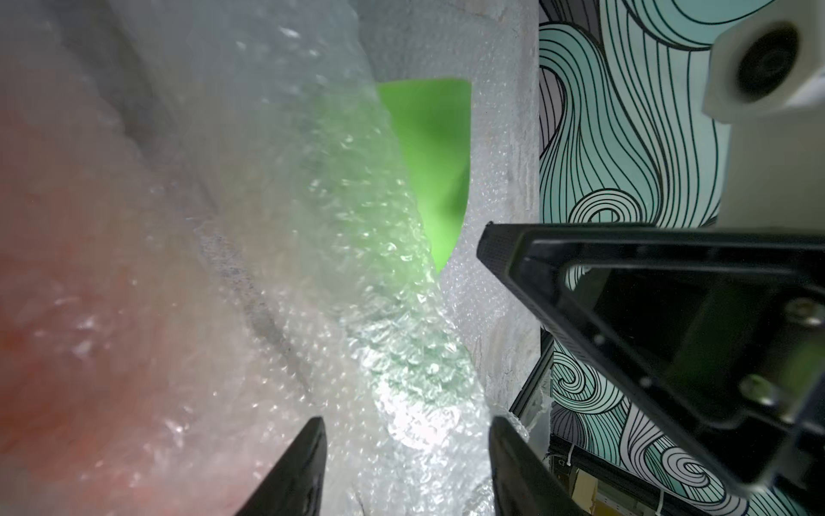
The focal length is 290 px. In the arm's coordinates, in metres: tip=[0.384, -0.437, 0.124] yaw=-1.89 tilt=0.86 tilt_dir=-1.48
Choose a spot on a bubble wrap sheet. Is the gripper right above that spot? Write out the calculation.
Bubble wrap sheet: pixel (221, 299)
Spot straight below the gripper: (280, 336)
Gap right in the image: about -0.025 m
Gap up in the image: about 0.025 m
Image right, in the arm's axes = (cos(yaw), sin(yaw)) = (cos(-1.89), sin(-1.89)) = (-0.314, -0.949)
Image up, in the arm's axes = (-sin(yaw), cos(yaw)) = (0.949, -0.314)
Move = gap right * image right + gap up * image up = -0.025 * (-0.314, -0.949) + 0.025 * (0.949, -0.314) = (0.032, 0.016) m
New position = tip + move = (0.384, -0.437) + (0.032, 0.016) = (0.416, -0.421) m
Length of the move = sqrt(0.032^2 + 0.016^2) = 0.036 m
Lined up (within 0.02 m)? 0.036 >= 0.02, so no
